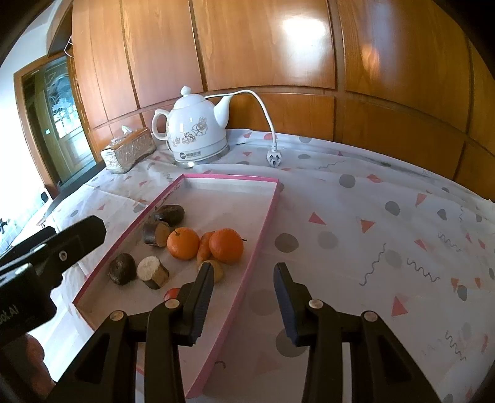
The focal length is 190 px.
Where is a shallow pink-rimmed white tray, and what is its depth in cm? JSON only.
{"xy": [215, 202], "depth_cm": 31.1}
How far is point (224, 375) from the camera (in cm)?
12.4
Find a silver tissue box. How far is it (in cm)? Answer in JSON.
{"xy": [124, 151], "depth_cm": 49.5}
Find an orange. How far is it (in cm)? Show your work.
Pixel: (225, 242)
Edges: (226, 228), (226, 263)
Span in the image = 263 − 228 = 35 px
Physical span ≈ 3.8 cm
Depth = focal length × physical span ÷ span in the image = 190 × 3.8 ÷ 35 = 20.6 cm
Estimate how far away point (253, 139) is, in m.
0.477
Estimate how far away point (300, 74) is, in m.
0.346
